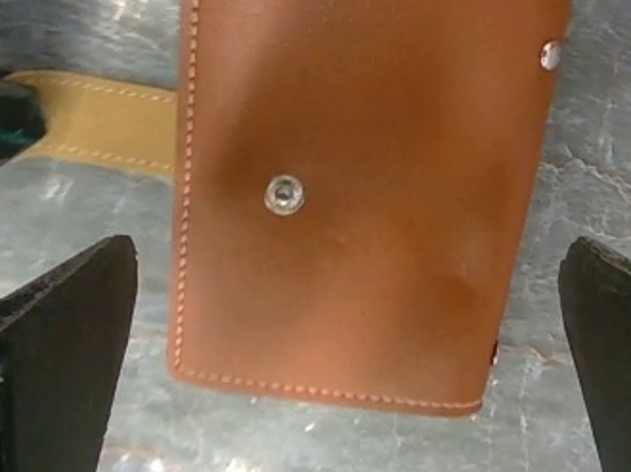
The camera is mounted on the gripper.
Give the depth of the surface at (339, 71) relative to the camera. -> Seen from the camera, the surface at (339, 71) lies at a depth of 15.4 cm.
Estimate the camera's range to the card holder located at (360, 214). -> From where the picture was taken, the card holder located at (360, 214) is about 16.4 cm away.
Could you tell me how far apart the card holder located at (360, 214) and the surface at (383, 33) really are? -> The real-world distance between the card holder located at (360, 214) and the surface at (383, 33) is approximately 3.9 cm.
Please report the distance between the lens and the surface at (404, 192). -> Looking through the camera, the surface at (404, 192) is about 16.2 cm away.
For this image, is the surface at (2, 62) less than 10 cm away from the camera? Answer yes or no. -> no
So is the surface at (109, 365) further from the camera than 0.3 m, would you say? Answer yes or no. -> no
